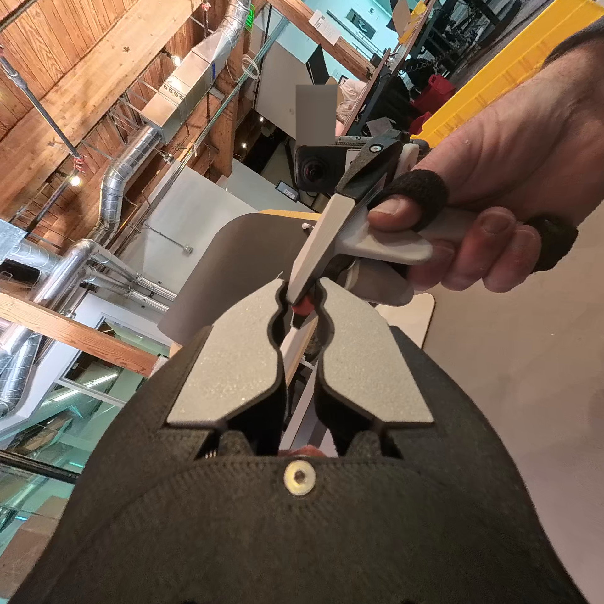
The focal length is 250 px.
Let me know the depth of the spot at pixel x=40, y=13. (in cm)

210 cm

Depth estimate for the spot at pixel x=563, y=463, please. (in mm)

187 mm

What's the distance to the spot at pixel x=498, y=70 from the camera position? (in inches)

16 in

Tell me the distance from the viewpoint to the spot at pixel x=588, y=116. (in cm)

13 cm

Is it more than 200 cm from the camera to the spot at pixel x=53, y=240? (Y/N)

Y

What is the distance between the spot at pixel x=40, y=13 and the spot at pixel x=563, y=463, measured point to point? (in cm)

394 cm

